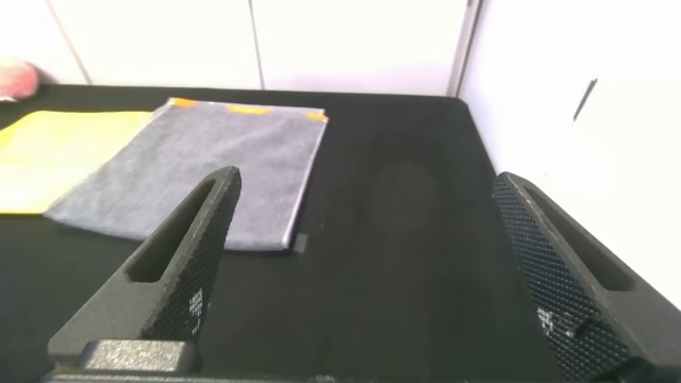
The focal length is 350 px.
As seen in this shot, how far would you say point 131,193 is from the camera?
1.641 ft

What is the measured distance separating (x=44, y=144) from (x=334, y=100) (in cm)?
53.3

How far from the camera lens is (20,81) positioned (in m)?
0.70

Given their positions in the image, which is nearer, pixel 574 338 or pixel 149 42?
pixel 574 338

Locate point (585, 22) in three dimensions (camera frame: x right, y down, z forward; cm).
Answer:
(26.2, -18.2, 36.1)

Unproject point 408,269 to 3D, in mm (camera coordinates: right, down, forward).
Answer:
(84, 89, 415)

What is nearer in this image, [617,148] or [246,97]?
[617,148]

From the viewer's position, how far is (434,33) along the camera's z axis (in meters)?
0.67

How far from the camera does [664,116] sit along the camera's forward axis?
271 millimetres

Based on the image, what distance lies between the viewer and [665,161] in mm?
270

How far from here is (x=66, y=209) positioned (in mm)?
475

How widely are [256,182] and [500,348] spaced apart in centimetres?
37.8

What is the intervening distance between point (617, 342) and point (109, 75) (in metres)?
0.94

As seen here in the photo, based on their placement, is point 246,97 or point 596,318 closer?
point 596,318

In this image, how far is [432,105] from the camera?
2.364 ft

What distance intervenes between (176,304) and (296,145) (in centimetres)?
52.9

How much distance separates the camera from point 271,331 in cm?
35.7

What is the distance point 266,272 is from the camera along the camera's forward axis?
41.1 centimetres

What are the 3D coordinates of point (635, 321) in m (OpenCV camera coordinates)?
(0.062, 0.026, 0.071)

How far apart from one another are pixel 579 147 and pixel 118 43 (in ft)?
2.75

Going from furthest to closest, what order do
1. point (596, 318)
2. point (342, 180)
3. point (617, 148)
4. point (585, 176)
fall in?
1. point (342, 180)
2. point (585, 176)
3. point (617, 148)
4. point (596, 318)

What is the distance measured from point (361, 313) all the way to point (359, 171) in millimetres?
247

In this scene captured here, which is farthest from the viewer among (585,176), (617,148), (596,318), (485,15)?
(485,15)
